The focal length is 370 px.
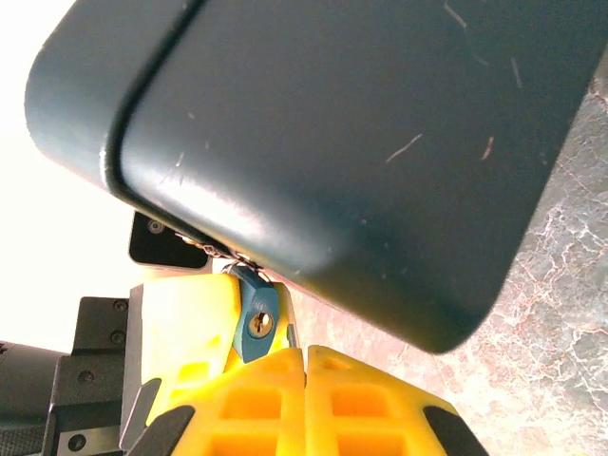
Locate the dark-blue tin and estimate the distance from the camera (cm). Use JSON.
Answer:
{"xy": [361, 142], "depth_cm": 5.4}

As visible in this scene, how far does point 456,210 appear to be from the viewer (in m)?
0.054

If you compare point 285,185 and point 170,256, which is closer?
point 285,185

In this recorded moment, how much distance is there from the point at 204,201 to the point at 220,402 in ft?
0.123

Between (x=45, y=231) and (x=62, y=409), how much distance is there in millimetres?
690

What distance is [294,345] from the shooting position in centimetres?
13.2

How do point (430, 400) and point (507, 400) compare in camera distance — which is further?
point (507, 400)

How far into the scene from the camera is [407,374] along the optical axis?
277 millimetres

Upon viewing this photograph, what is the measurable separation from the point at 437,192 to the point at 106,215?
0.808 m

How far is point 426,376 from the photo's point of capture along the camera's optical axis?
25.1 centimetres

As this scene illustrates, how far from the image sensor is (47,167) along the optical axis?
0.741 meters

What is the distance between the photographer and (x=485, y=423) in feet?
0.649

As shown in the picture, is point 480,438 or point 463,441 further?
point 480,438

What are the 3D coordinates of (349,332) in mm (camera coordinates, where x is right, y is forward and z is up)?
(43, 387, -112)

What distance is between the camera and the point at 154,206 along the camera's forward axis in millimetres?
60

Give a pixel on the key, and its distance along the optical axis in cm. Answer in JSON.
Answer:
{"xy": [292, 333], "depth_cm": 13.0}

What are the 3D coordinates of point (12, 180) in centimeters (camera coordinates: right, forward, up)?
(-57.8, 72.0, 8.8)

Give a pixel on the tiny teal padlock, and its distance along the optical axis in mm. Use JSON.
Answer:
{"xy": [255, 309], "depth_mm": 116}

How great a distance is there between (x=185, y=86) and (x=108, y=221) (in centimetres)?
78.6

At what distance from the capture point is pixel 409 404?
0.065m
